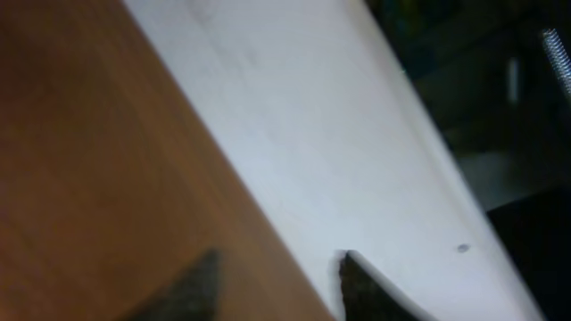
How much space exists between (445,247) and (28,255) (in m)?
0.643

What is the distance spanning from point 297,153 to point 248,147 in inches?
4.21

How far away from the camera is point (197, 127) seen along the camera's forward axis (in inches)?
24.14

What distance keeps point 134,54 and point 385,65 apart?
18.28 inches

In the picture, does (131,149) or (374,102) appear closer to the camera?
(131,149)

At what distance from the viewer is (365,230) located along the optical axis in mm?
603

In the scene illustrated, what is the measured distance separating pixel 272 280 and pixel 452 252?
14.32 inches

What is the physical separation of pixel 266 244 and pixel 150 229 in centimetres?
27.7

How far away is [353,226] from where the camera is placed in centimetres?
60.7

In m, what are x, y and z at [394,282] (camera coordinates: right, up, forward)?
(0.235, -0.262, 0.623)

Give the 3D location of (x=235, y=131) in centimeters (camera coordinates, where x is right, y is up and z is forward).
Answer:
(-10.6, 6.2, 61.2)

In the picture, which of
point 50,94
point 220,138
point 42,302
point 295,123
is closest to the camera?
point 42,302

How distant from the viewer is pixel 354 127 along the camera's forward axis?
0.543 metres

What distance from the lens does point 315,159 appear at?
58.4 centimetres

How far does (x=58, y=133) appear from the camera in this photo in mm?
366

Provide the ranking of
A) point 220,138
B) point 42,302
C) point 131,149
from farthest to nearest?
point 220,138
point 131,149
point 42,302

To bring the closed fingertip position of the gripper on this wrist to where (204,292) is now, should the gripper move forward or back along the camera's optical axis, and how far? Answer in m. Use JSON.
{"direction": "back", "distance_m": 0.021}

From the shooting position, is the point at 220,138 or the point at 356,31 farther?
the point at 220,138

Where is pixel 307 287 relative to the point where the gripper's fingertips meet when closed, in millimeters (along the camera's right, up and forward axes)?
(52, -268, 594)

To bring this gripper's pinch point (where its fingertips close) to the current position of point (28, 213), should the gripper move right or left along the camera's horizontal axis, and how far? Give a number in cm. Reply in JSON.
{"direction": "left", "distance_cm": 27.2}

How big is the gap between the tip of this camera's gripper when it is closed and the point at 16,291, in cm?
32.0

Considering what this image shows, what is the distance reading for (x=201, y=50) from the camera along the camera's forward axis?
57.7 cm

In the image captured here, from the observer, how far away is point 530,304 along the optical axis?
565mm

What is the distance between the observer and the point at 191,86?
60.7 centimetres

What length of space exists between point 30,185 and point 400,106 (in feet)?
1.755

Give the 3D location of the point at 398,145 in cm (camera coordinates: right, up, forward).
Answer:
(20.6, 2.8, 53.2)

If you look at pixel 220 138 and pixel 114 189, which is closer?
pixel 114 189
